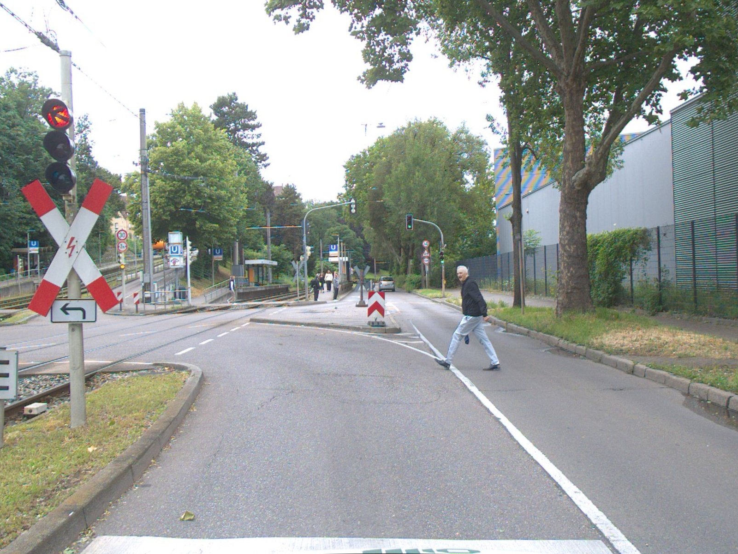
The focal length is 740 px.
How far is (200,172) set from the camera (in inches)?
2278

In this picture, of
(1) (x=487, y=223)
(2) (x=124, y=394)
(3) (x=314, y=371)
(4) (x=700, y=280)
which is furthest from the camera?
(1) (x=487, y=223)

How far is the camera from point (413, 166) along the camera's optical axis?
68.0 metres

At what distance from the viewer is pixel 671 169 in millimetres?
30202

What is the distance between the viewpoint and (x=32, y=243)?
66.2 metres

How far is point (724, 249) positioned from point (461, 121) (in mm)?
59420

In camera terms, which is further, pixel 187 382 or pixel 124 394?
pixel 187 382

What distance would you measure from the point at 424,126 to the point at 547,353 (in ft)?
202

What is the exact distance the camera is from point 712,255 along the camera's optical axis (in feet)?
64.2

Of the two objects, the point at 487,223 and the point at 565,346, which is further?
the point at 487,223

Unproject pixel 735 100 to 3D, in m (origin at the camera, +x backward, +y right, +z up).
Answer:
(-15.01, 7.46, 3.42)

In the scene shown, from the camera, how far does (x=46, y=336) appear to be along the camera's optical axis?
77.4 ft

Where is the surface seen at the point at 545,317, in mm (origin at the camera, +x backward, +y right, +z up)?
(-22299, 5306, -1152)

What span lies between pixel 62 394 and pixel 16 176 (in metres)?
67.9

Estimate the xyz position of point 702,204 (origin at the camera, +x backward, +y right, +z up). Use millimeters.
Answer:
(-26485, 11966, 2475)

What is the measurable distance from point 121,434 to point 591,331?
12.1 metres

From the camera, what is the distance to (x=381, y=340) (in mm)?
18525

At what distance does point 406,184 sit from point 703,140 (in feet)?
139

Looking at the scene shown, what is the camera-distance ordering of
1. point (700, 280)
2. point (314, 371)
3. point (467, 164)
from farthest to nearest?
1. point (467, 164)
2. point (700, 280)
3. point (314, 371)

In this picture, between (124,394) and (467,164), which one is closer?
(124,394)

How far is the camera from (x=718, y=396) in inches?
378

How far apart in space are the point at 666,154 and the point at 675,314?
11.2 meters

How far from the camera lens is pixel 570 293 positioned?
752 inches
